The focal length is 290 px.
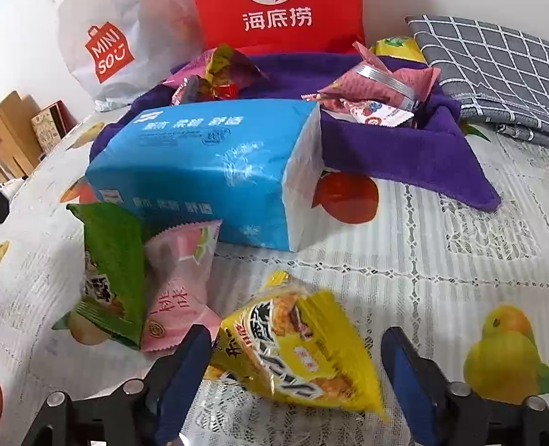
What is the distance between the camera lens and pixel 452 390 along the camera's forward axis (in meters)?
0.060

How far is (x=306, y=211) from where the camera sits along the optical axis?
7.07 inches

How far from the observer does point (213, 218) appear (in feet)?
0.548

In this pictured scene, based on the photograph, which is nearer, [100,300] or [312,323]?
[312,323]

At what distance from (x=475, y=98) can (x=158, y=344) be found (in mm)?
348

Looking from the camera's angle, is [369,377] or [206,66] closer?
[369,377]

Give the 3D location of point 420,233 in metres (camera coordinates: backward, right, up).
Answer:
(-0.164, 0.091, -0.005)

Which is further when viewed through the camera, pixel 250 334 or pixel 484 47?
pixel 484 47

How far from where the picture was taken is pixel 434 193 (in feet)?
0.607

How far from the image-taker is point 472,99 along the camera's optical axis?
0.230m

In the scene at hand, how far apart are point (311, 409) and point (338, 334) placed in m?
0.053

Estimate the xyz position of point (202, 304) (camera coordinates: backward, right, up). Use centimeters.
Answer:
(-13.1, -3.5, -3.8)

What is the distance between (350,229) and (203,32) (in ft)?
1.236

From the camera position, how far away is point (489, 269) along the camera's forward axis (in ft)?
0.453

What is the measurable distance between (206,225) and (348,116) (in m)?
0.176

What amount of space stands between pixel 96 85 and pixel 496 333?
59.5 cm

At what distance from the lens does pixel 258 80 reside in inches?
13.57

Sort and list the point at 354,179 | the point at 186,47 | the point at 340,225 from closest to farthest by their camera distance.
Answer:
1. the point at 340,225
2. the point at 354,179
3. the point at 186,47

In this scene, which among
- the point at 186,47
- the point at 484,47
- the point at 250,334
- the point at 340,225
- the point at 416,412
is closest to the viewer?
the point at 416,412

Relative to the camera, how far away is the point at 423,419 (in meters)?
0.059

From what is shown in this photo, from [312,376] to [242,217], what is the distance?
9.5cm

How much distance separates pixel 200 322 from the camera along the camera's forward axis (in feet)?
0.414

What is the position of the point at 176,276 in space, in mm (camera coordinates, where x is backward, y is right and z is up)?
(-134, -48, -25)
